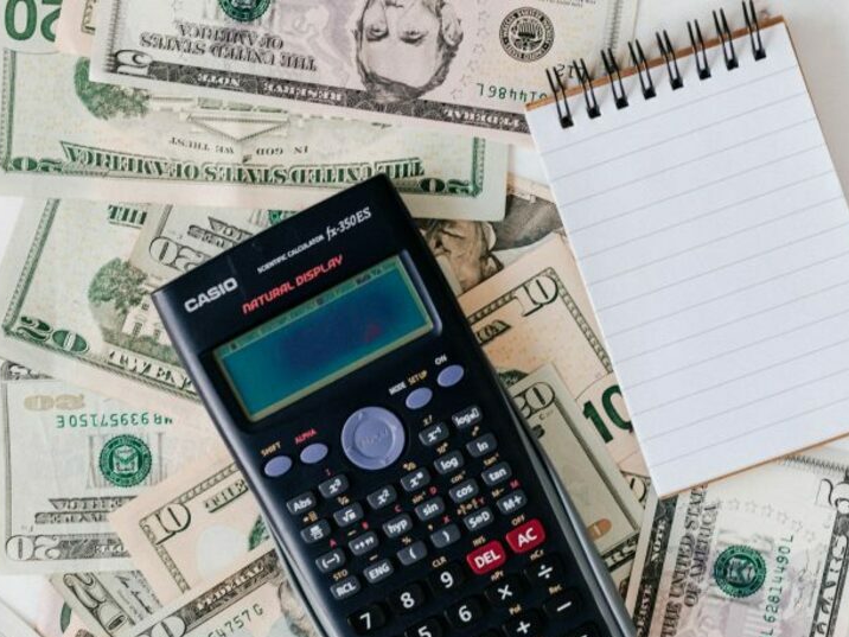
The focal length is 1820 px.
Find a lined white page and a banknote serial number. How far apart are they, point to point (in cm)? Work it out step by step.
Lined white page: at (723, 266), depth ≈ 54.2 cm
Banknote serial number: at (110, 420), depth ≈ 55.5 cm
Gap across the image ≈ 19.3 cm
Depth gap = 55.5 − 54.2 = 1.3 cm
Total distance = √(gap across the image² + depth gap²) = √(19.3² + 1.3²) = 19.3 cm
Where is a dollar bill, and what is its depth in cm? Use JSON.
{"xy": [555, 337], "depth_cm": 55.3}
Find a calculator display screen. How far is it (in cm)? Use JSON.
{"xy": [325, 337], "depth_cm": 52.3}
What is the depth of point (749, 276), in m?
0.543
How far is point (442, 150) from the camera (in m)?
0.549
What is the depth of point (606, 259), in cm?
54.1
